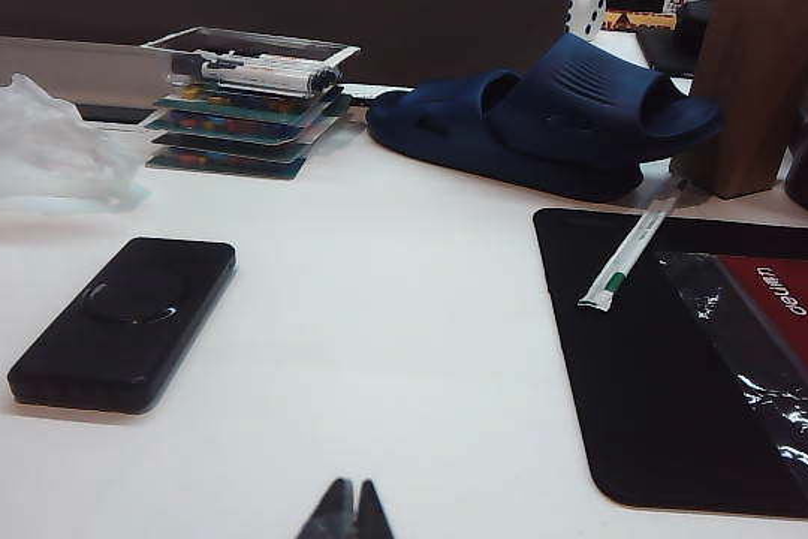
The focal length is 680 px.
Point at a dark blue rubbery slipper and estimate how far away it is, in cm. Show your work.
Location: (549, 114)
Endpoints: (518, 81), (681, 151)
Size in the image = √((681 − 518)² + (151 − 81)²) = 177 px
Actual size ≈ 13.9 cm
Distance = focal length × actual size ÷ size in the image = 680 × 13.9 ÷ 177 = 53.4 cm
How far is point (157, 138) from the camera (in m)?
0.60
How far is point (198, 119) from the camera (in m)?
0.60
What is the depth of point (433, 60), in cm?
75.1
